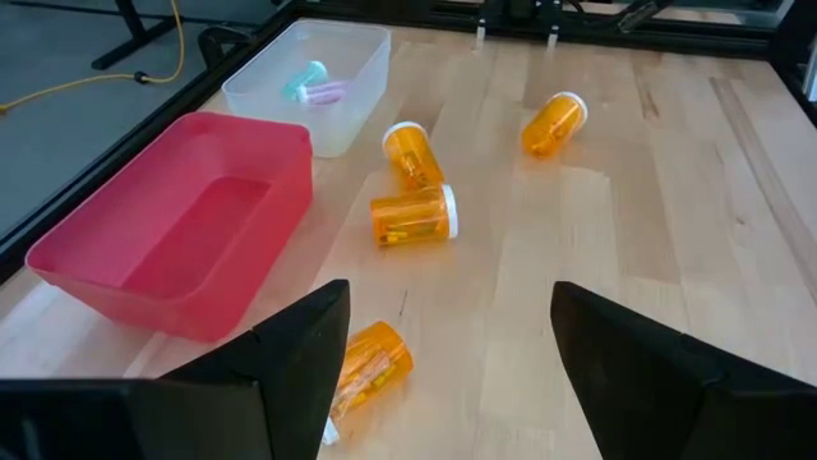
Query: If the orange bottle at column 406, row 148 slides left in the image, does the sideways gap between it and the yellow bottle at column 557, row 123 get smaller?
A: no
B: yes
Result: A: no
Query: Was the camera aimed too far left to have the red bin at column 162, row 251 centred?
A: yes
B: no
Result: B: no
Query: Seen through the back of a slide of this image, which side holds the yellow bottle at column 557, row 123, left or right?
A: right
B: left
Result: B: left
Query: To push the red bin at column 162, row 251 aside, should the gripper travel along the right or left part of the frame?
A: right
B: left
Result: B: left
